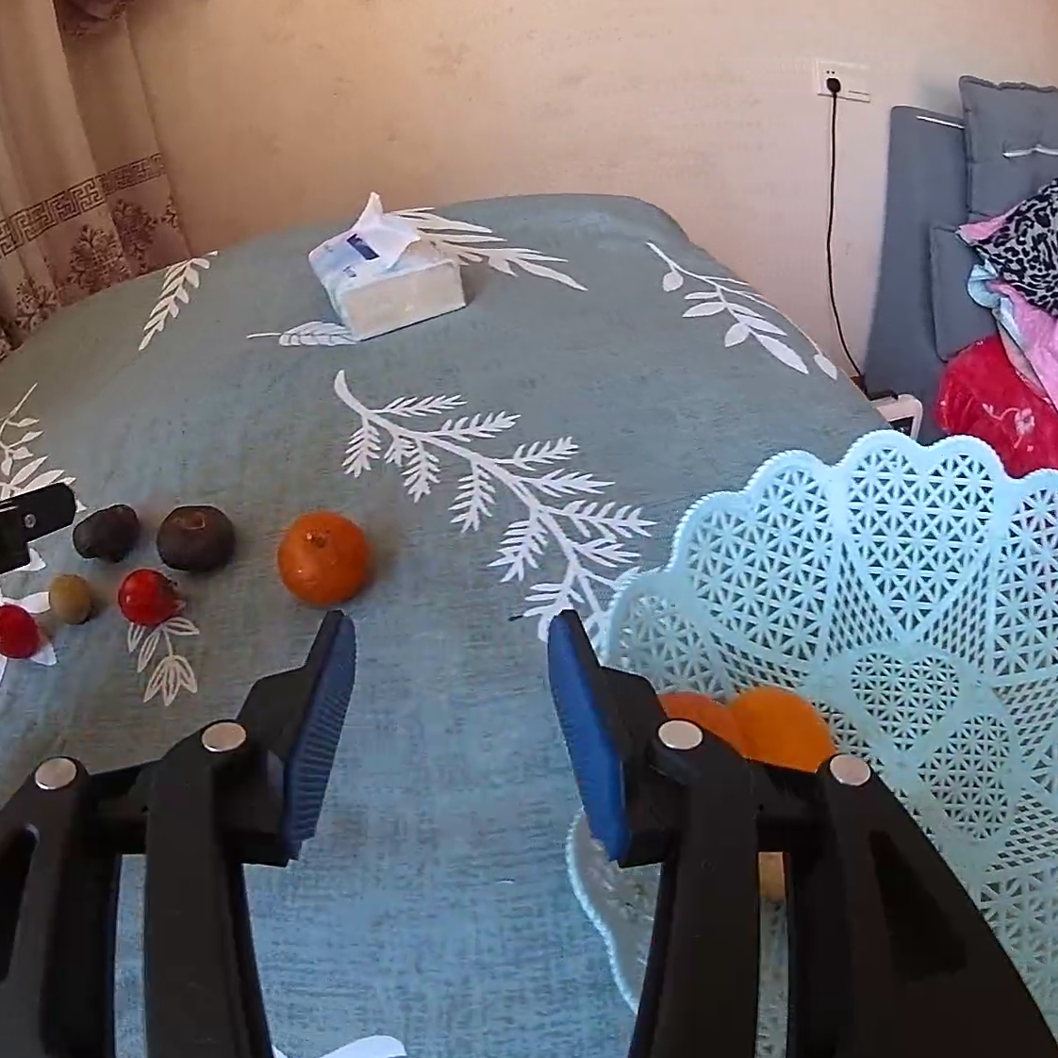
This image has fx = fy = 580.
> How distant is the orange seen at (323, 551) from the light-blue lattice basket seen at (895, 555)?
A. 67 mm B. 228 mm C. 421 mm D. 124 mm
B
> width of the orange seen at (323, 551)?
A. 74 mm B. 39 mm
B
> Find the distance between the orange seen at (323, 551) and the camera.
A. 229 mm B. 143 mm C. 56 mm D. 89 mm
A
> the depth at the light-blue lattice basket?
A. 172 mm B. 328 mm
A
